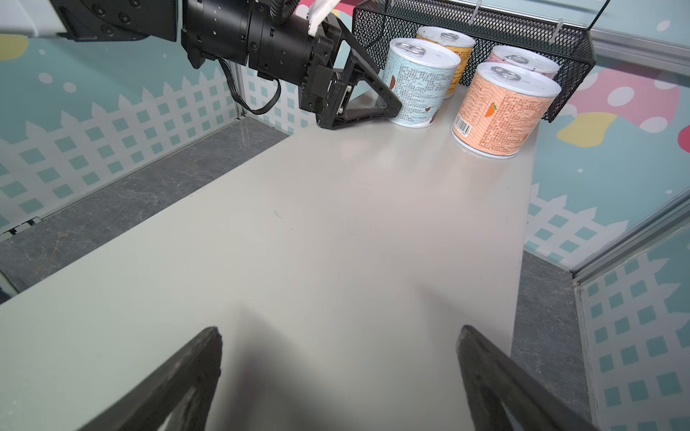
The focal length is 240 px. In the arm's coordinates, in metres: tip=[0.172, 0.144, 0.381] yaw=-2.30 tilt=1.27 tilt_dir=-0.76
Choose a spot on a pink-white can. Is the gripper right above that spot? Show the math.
Pink-white can: at (514, 56)
Going straight down, the gripper lands at: (330, 363)
Offset right in the image ~ 0.208 m
Offset up in the image ~ 0.291 m
Image right, in the arm's axes = (cos(yaw), sin(yaw)) = (cos(-2.30), sin(-2.30)) = (-0.666, -0.746)
Image up, in the arm's axes = (-sin(yaw), cos(yaw)) = (0.746, -0.666)
Move = offset right * image right + offset up * image up = 0.208 * (-0.666, -0.746) + 0.291 * (0.746, -0.666) = (0.079, -0.349) m
Target = tip + move = (0.172, 0.144) + (0.079, -0.349) = (0.251, -0.205) m
Distance to move = sqrt(0.079**2 + (-0.349)**2) = 0.358 m
Lined up (within 0.02 m)? 0.358 >= 0.02, so no
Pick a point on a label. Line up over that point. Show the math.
Label: at (501, 114)
Going straight down, the gripper lands at: (330, 363)
Offset right in the image ~ 0.152 m
Offset up in the image ~ 0.184 m
Image right, in the arm's axes = (cos(yaw), sin(yaw)) = (cos(-2.30), sin(-2.30)) = (-0.666, -0.746)
Image up, in the arm's axes = (-sin(yaw), cos(yaw)) = (0.746, -0.666)
Move = offset right * image right + offset up * image up = 0.152 * (-0.666, -0.746) + 0.184 * (0.746, -0.666) = (0.036, -0.236) m
Target = tip + move = (0.172, 0.144) + (0.036, -0.236) = (0.208, -0.092) m
Distance to move = sqrt(0.036**2 + (-0.236)**2) = 0.239 m
Lined up to begin with (within 0.02 m)? 0.239 >= 0.02, so no
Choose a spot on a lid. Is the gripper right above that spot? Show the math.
Lid: at (523, 81)
Going straight down, the gripper lands at: (330, 363)
Offset right in the image ~ 0.176 m
Offset up in the image ~ 0.211 m
Image right, in the arm's axes = (cos(yaw), sin(yaw)) = (cos(-2.30), sin(-2.30)) = (-0.666, -0.746)
Image up, in the arm's axes = (-sin(yaw), cos(yaw)) = (0.746, -0.666)
Move = offset right * image right + offset up * image up = 0.176 * (-0.666, -0.746) + 0.211 * (0.746, -0.666) = (0.040, -0.272) m
Target = tip + move = (0.172, 0.144) + (0.040, -0.272) = (0.212, -0.128) m
Distance to move = sqrt(0.040**2 + (-0.272)**2) = 0.275 m
Lined up (within 0.02 m)? 0.275 >= 0.02, so no
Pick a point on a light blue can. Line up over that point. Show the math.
Light blue can: at (420, 63)
Going straight down, the gripper lands at: (330, 363)
Offset right in the image ~ 0.080 m
Offset up in the image ~ 0.232 m
Image right, in the arm's axes = (cos(yaw), sin(yaw)) = (cos(-2.30), sin(-2.30)) = (-0.666, -0.746)
Image up, in the arm's axes = (-sin(yaw), cos(yaw)) = (0.746, -0.666)
Move = offset right * image right + offset up * image up = 0.080 * (-0.666, -0.746) + 0.232 * (0.746, -0.666) = (0.120, -0.214) m
Target = tip + move = (0.172, 0.144) + (0.120, -0.214) = (0.292, -0.070) m
Distance to move = sqrt(0.120**2 + (-0.214)**2) = 0.245 m
Lined up to begin with (within 0.02 m)? 0.245 >= 0.02, so no
